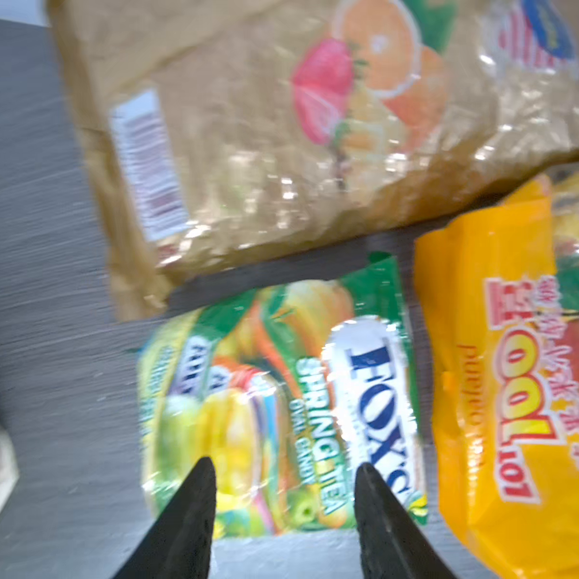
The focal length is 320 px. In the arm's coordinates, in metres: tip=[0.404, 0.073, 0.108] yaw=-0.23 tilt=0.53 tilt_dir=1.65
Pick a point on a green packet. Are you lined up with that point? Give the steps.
Green packet: pixel (282, 396)
Where the gripper would land: (303, 414)
Offset right in the image ≈ -0.010 m
Offset up in the image ≈ 0.007 m
Image right, in the arm's axes = (cos(yaw), sin(yaw)) = (cos(-0.23), sin(-0.23)) = (0.974, -0.228)
Image up, in the arm's axes = (-sin(yaw), cos(yaw)) = (0.228, 0.974)
Move = offset right × image right + offset up × image up = -0.010 × (0.974, -0.228) + 0.007 × (0.228, 0.974) = (-0.008, 0.009) m
New position = tip + move = (0.404, 0.073) + (-0.008, 0.009) = (0.396, 0.082) m
Distance to move = √((-0.008)² + 0.009²) = 0.012 m
Lined up (within 0.02 m)? 0.012 < 0.02, so yes
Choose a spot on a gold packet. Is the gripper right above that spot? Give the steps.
Gold packet: pixel (318, 140)
Where the gripper would land: (303, 414)
Offset right in the image ≈ 0.009 m
Offset up in the image ≈ 0.111 m
Image right, in the arm's axes = (cos(yaw), sin(yaw)) = (cos(-0.23), sin(-0.23)) = (0.974, -0.228)
Image up, in the arm's axes = (-sin(yaw), cos(yaw)) = (0.228, 0.974)
Move = offset right × image right + offset up × image up = 0.009 × (0.974, -0.228) + 0.111 × (0.228, 0.974) = (0.034, 0.106) m
New position = tip + move = (0.404, 0.073) + (0.034, 0.106) = (0.438, 0.179) m
Distance to move = √(0.034² + 0.106²) = 0.111 m
Lined up (within 0.02 m)? 0.111 ≥ 0.02, so no
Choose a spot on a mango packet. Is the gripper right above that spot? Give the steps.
Mango packet: pixel (544, 391)
Where the gripper would land: (303, 414)
Offset right in the image ≈ 0.096 m
Offset up in the image ≈ 0.013 m
Image right, in the arm's axes = (cos(yaw), sin(yaw)) = (cos(-0.23), sin(-0.23)) = (0.974, -0.228)
Image up, in the arm's axes = (-sin(yaw), cos(yaw)) = (0.228, 0.974)
Move = offset right × image right + offset up × image up = 0.096 × (0.974, -0.228) + 0.013 × (0.228, 0.974) = (0.096, -0.009) m
New position = tip + move = (0.404, 0.073) + (0.096, -0.009) = (0.500, 0.064) m
Distance to move = √(0.096² + (-0.009)²) = 0.096 m
Lined up (within 0.02 m)? 0.096 ≥ 0.02, so no
